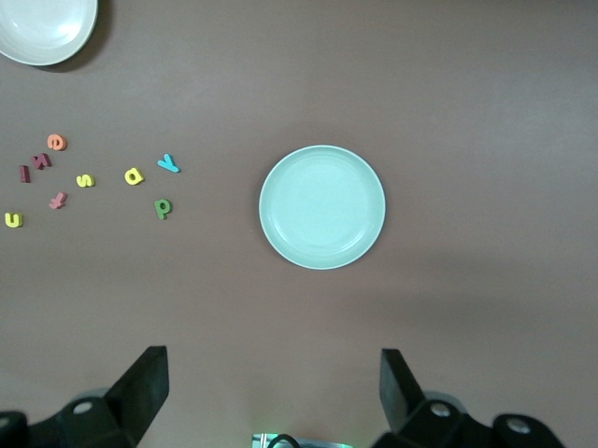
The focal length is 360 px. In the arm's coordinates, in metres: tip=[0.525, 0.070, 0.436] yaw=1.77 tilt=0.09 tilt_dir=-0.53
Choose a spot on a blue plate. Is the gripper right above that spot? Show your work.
Blue plate: pixel (322, 205)
Spot straight below the gripper: (307, 214)
Offset right in the picture ~ 0.025 m
Offset up in the picture ~ 0.013 m
Picture right, in the arm's axes = (cos(yaw), sin(yaw)) = (cos(1.77), sin(1.77)) = (-0.198, 0.980)
Picture up, in the arm's axes = (-sin(yaw), cos(yaw)) = (-0.980, -0.198)
Move = offset right * picture right + offset up * picture up = 0.025 * (-0.198, 0.980) + 0.013 * (-0.980, -0.198) = (-0.018, 0.022) m
Target = tip + move = (0.525, 0.070) + (-0.018, 0.022) = (0.507, 0.092) m
Length of the move = sqrt((-0.018)**2 + 0.022**2) = 0.028 m
Lined up (within 0.02 m)? 0.028 >= 0.02, so no
